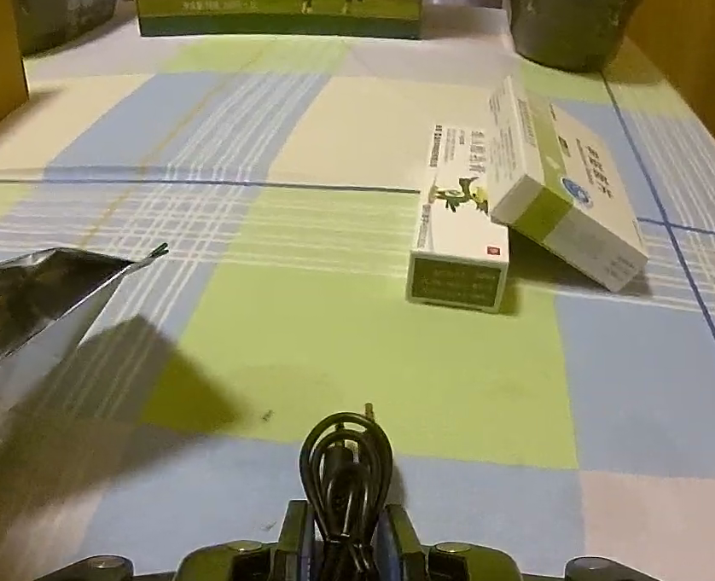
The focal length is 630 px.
Estimate depth: the counter at 644,528.

Approximately 0.174 m.

Range to the surface at 299,246?

Approximately 0.291 m.

How far from the camera would you say the surface at 649,427 is?

Approximately 0.208 m.

What's the as-the-crow-flies distance from the surface at 649,427 to the counter at 644,528?

Approximately 0.045 m.

What's the length of the vector from the surface at 350,293 to the surface at 453,259?

Approximately 0.047 m.

Give me the depth of the surface at 350,293.

Approximately 0.265 m.

Depth check: which is nearer the camera, the surface at 478,518 or the surface at 453,259?

The surface at 478,518.

From the camera, how far is the surface at 101,270?

Approximately 0.167 m.

